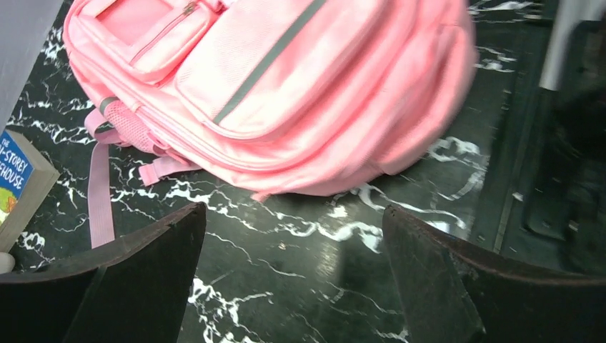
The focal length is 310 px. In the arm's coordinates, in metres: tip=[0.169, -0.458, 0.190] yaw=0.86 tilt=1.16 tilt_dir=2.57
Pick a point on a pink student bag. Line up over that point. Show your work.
Pink student bag: pixel (293, 96)
Going straight down, the gripper lands at: (346, 234)
Error right in the image ≈ -0.028 m
Error up in the image ≈ 0.114 m
Image right, in the arm's axes = (cos(yaw), sin(yaw)) = (cos(0.86), sin(0.86)) = (0.652, 0.758)
Image up, in the arm's axes = (-sin(yaw), cos(yaw)) = (-0.758, 0.652)
Move = error right × image right + error up × image up = -0.028 × (0.652, 0.758) + 0.114 × (-0.758, 0.652) = (-0.105, 0.053) m
Target = tip + move = (0.169, -0.458) + (-0.105, 0.053) = (0.064, -0.405) m
Distance to move = √((-0.105)² + 0.053²) = 0.118 m
Already lined up (within 0.02 m)? 0.118 ≥ 0.02, so no
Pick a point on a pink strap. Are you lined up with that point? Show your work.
Pink strap: pixel (165, 166)
Going straight down, the gripper lands at: (346, 234)
Error right in the image ≈ -0.214 m
Error up in the image ≈ 0.086 m
Image right, in the arm's axes = (cos(yaw), sin(yaw)) = (cos(0.86), sin(0.86)) = (0.652, 0.758)
Image up, in the arm's axes = (-sin(yaw), cos(yaw)) = (-0.758, 0.652)
Move = error right × image right + error up × image up = -0.214 × (0.652, 0.758) + 0.086 × (-0.758, 0.652) = (-0.205, -0.106) m
Target = tip + move = (0.169, -0.458) + (-0.205, -0.106) = (-0.036, -0.564) m
Distance to move = √((-0.205)² + (-0.106)²) = 0.231 m
Lined up (within 0.02 m)? 0.231 ≥ 0.02, so no
